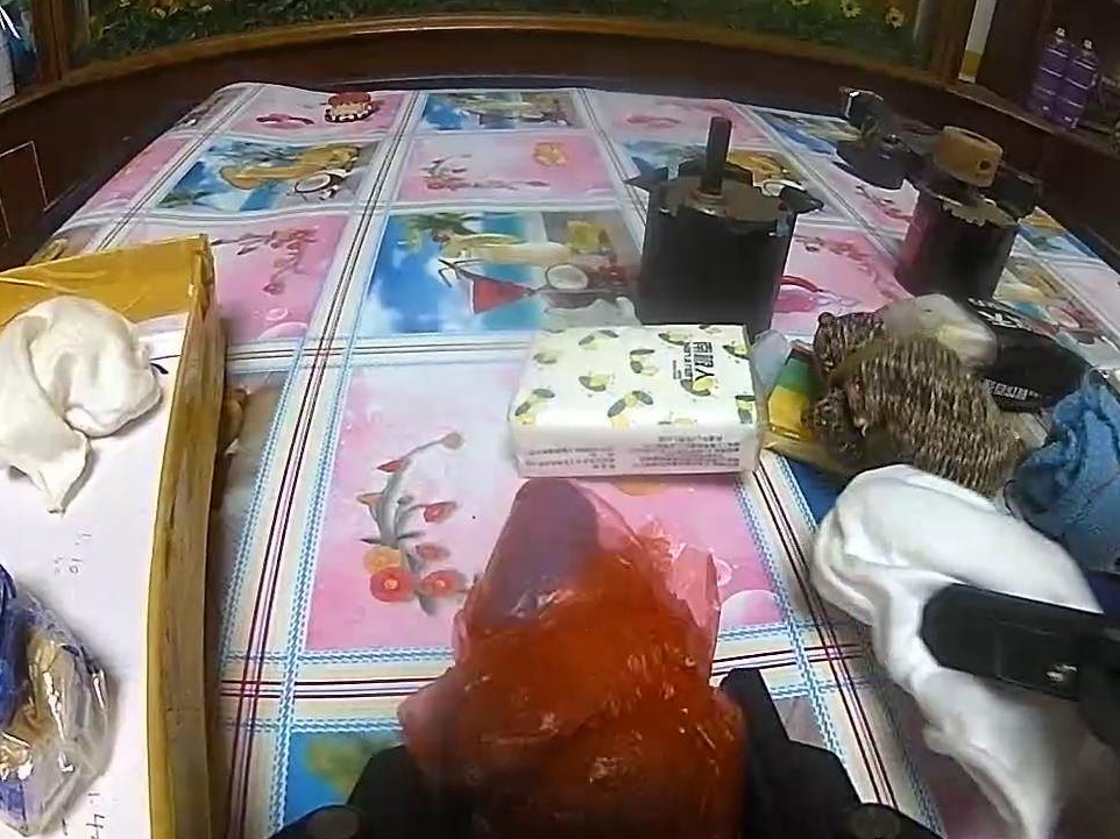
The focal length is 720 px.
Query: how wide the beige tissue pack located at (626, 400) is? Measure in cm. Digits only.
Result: 7.2
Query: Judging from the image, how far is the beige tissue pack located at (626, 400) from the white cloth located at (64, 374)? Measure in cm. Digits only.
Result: 18.8
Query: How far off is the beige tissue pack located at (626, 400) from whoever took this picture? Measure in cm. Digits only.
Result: 20.8
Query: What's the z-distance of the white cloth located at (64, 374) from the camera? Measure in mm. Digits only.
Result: 186
